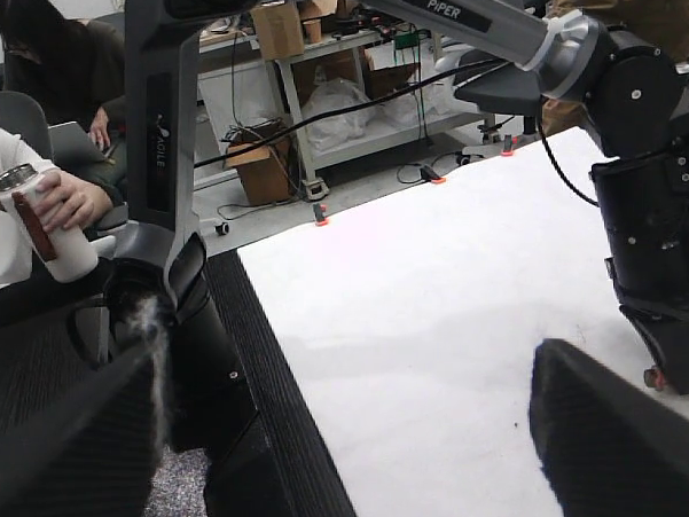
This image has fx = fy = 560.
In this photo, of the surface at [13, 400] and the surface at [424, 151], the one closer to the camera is the surface at [13, 400].
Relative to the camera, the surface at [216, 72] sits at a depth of 3.14 m.
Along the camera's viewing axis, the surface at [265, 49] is 2.49 m out.
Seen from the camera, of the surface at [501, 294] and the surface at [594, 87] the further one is the surface at [501, 294].
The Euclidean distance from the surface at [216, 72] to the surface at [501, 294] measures 2.87 m.
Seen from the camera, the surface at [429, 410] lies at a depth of 0.51 m.
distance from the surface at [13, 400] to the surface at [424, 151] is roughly 2.68 m
